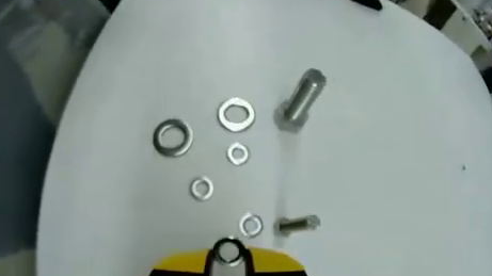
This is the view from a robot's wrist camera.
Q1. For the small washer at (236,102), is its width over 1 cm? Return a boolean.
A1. true

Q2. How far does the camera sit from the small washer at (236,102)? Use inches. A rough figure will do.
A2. I'd estimate 8 in.

